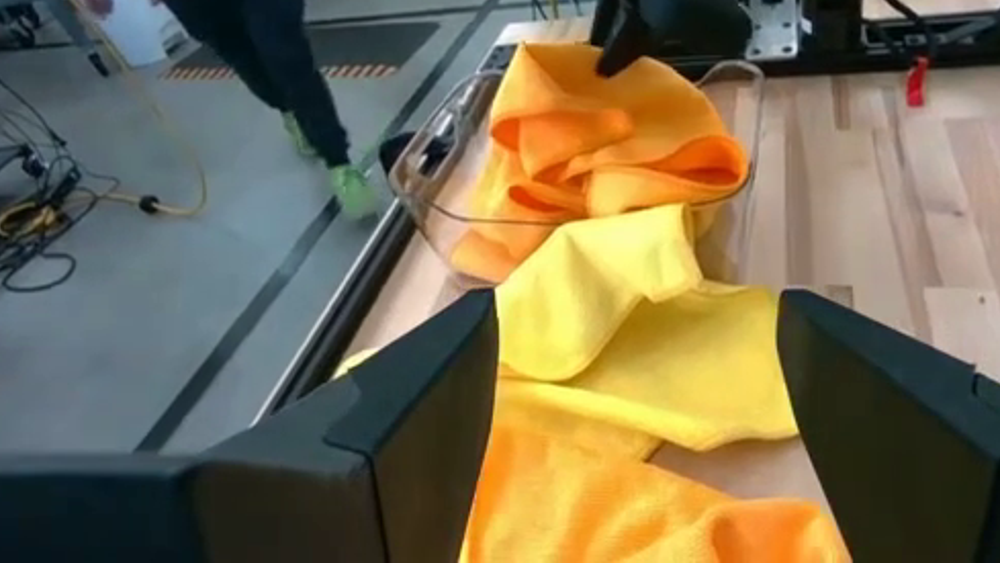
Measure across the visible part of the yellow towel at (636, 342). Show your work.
True size ≈ 13.7 cm
Opposite edges: (617, 215), (653, 450)
Size in the image = √((653 − 617)² + (450 − 215)²) = 238 px
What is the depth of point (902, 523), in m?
0.07
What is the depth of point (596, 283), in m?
0.42
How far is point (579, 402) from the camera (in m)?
0.39
